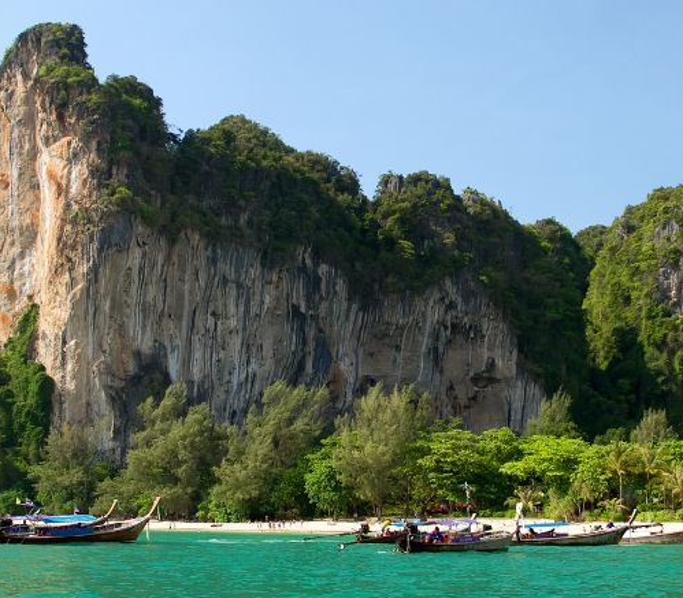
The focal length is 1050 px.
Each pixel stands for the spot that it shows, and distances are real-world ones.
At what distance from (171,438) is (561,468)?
2562 centimetres

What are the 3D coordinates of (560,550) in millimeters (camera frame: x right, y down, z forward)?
(8966, 10321, 42743)

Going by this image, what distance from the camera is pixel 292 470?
6851cm

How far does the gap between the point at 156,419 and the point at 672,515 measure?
35695 millimetres

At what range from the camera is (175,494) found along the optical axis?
224 ft

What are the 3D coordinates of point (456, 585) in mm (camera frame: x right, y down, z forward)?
(3138, 7810, 28540)

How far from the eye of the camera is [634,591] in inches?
1002

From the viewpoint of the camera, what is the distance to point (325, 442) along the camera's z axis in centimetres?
7016

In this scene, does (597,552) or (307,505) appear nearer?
(597,552)

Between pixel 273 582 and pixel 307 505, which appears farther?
pixel 307 505

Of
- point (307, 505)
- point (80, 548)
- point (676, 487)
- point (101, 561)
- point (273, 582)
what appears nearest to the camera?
point (273, 582)

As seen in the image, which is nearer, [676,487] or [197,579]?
[197,579]

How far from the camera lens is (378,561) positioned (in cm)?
3713

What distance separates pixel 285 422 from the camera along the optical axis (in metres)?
71.4

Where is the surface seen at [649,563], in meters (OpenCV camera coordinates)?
(10.32, 8.86, 34.93)

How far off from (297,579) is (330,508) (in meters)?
36.5

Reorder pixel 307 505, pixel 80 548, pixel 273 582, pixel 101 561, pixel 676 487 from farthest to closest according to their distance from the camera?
pixel 307 505 > pixel 676 487 > pixel 80 548 > pixel 101 561 > pixel 273 582

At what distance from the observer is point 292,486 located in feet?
220

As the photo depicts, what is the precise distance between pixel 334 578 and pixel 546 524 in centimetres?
1900

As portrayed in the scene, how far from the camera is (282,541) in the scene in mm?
51500

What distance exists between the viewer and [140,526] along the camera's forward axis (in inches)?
1895

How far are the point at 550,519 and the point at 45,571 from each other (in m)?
36.2

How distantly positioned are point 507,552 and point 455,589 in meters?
15.4
